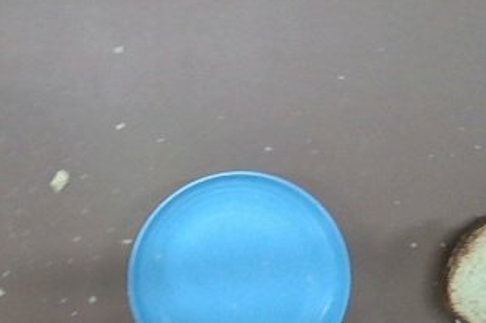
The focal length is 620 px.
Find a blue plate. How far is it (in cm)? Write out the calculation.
Location: (239, 271)
Edge pixels: (129, 280), (349, 280)
Apparent size = 349 − 129 = 220 px
True size ≈ 20.1 cm
Distance = focal length × true size / apparent size = 620 × 20.1 / 220 = 56.6 cm
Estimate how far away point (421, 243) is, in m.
0.574
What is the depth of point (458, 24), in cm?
55.5
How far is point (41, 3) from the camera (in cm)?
56.3
